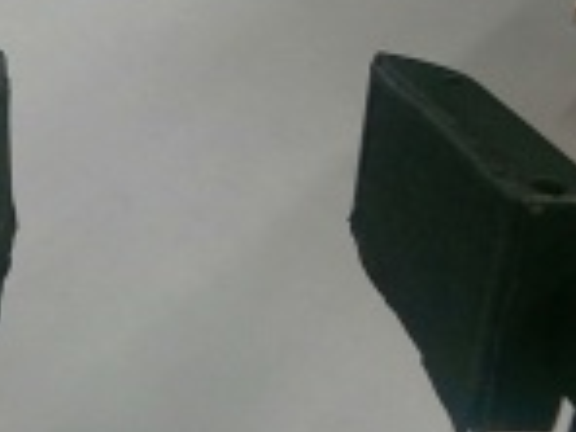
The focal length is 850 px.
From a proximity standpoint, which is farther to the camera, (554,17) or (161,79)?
(554,17)

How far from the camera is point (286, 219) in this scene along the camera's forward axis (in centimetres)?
20.8

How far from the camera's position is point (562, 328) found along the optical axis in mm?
89

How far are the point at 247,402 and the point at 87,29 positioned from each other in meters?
0.133

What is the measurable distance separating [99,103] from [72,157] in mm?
24

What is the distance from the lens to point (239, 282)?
19.1cm

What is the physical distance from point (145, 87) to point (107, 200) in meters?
0.046

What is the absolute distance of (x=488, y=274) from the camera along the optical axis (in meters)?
0.087

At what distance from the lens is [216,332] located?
0.593ft

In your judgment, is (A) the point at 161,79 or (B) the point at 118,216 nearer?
(B) the point at 118,216

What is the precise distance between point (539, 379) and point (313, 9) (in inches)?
7.96

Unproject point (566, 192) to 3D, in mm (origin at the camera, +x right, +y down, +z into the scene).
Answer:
(25, -2, 85)

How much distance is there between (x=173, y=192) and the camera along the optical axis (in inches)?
8.18

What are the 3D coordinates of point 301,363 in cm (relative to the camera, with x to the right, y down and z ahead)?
(0.2, 3.0, 18.0)

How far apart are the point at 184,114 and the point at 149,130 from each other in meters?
0.012

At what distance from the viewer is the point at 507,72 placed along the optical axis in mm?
267

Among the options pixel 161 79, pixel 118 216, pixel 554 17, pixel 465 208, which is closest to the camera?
pixel 465 208

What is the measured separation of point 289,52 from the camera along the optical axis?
0.843ft

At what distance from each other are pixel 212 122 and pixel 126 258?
54mm

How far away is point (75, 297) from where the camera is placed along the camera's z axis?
18.0 centimetres

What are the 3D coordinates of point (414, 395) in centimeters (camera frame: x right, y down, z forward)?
(2.4, 3.6, 18.0)

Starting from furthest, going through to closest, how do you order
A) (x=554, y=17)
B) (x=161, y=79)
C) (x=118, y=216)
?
(x=554, y=17)
(x=161, y=79)
(x=118, y=216)

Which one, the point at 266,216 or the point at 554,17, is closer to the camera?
the point at 266,216
